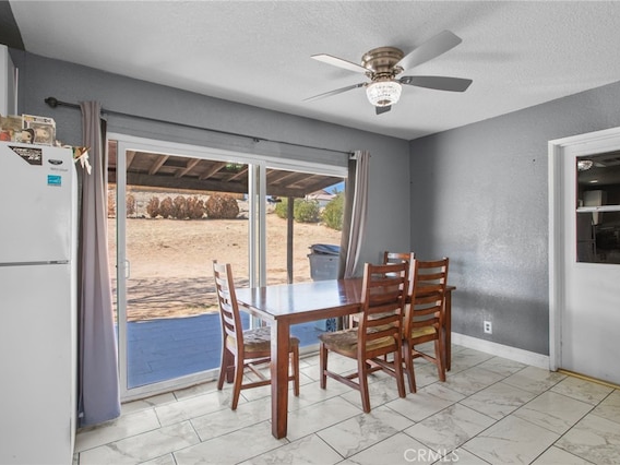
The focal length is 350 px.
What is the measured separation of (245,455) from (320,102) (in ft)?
8.94

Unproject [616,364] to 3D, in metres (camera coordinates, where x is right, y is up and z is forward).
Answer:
(2.46, -1.06, 2.72)

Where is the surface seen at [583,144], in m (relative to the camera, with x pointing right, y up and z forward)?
(2.34, 0.75, 2.90)

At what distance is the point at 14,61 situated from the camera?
7.31 feet

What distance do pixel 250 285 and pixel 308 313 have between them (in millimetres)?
1208

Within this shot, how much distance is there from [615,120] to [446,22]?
1857 mm

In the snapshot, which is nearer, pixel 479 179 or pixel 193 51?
pixel 193 51

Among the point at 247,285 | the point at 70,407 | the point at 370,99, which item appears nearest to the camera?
the point at 70,407

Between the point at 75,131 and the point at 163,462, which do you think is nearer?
the point at 163,462

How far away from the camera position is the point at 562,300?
304cm

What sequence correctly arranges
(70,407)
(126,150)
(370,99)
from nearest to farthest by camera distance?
1. (70,407)
2. (370,99)
3. (126,150)

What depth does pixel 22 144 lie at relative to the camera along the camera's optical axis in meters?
1.60

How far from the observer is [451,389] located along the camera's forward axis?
2.70 metres

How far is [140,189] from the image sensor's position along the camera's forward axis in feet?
9.90

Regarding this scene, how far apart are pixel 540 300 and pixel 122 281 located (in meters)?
3.58

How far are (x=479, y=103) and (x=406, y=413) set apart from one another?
266 centimetres

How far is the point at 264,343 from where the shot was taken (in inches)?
96.7

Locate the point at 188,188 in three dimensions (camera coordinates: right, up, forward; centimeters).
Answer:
(-117, 43, 336)

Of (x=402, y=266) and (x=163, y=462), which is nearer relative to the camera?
(x=163, y=462)

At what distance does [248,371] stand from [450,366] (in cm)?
183

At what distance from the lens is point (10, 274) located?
1.57m

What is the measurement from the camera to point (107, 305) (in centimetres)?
236

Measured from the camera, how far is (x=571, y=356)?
9.78 feet
